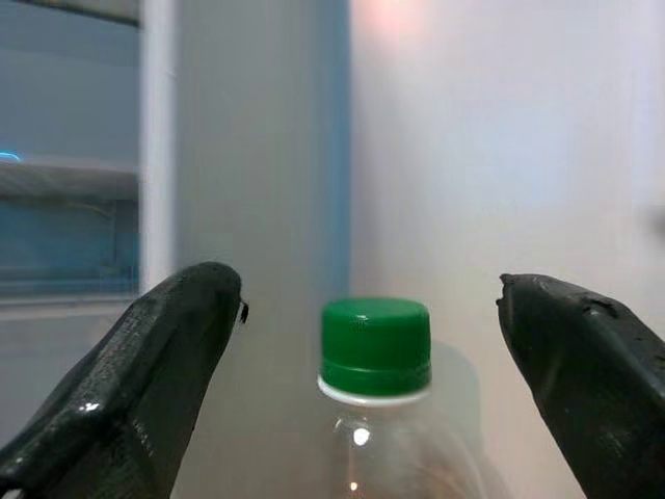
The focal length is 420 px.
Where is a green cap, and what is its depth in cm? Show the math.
Position in the image: (374, 345)
Edges: (321, 347), (430, 347)
Size in the image = 430 − 321 = 109 px
Physical size ≈ 2.4 cm
Depth = focal length × physical size / size in the image = 420 × 2.4 / 109 = 9.2 cm
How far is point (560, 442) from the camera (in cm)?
8.0
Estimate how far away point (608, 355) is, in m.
0.066
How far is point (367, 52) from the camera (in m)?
0.145
